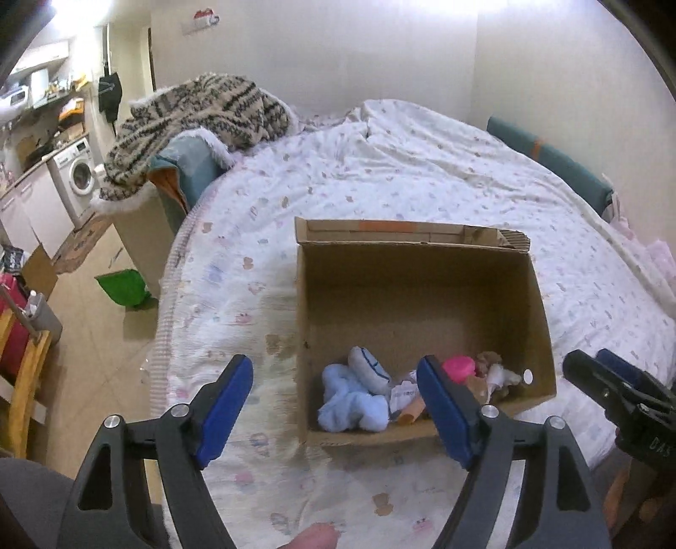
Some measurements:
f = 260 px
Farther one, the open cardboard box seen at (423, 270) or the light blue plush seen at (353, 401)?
The open cardboard box
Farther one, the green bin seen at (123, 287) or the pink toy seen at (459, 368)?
The green bin
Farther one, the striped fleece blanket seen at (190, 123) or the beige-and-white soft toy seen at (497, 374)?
The striped fleece blanket
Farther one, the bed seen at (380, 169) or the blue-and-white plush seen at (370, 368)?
The bed
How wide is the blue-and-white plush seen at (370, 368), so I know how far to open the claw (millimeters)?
About 29 mm
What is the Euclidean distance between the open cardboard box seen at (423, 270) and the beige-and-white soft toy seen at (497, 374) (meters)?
About 0.162 m
